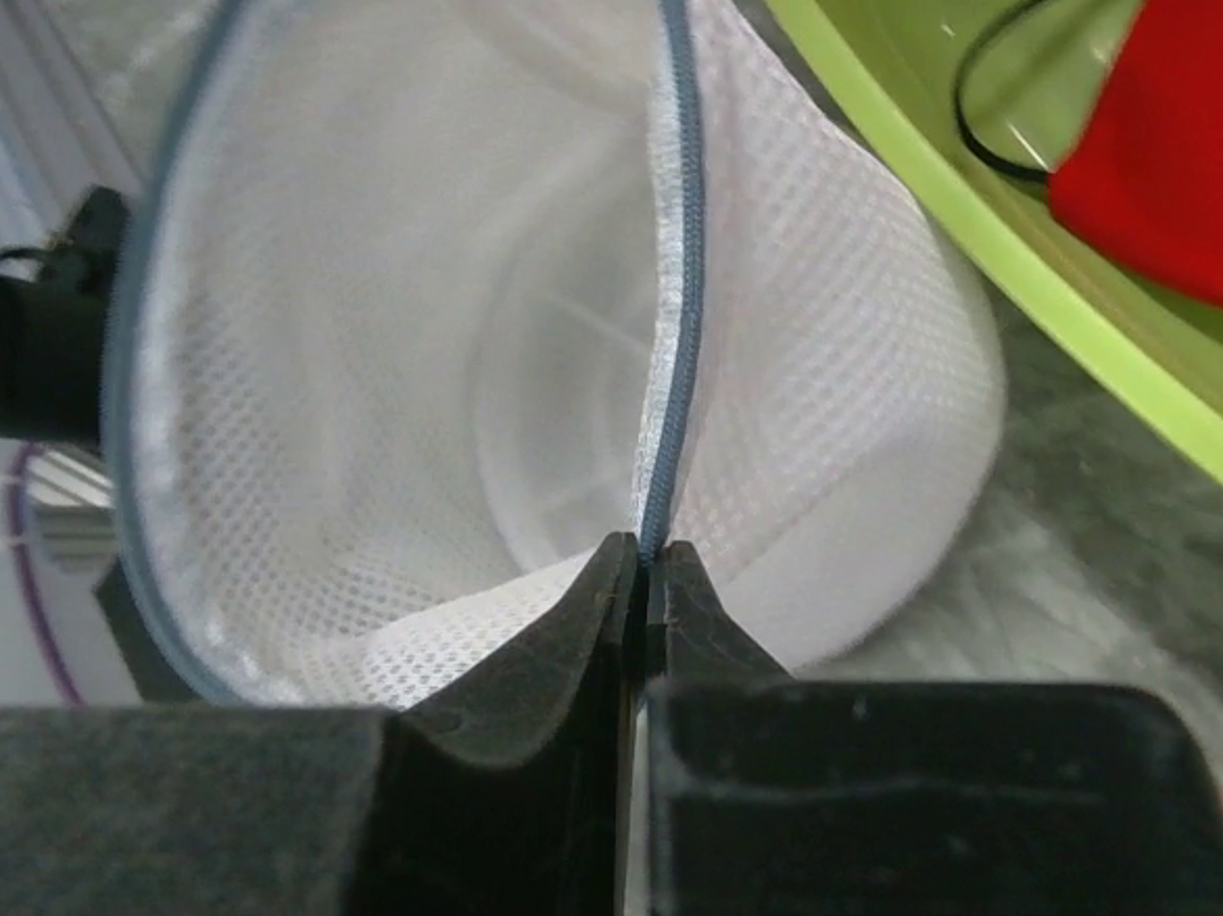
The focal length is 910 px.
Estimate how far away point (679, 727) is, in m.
0.033
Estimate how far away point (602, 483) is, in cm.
24.7
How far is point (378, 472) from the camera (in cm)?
20.8
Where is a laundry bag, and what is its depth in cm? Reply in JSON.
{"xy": [539, 303], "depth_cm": 24.2}
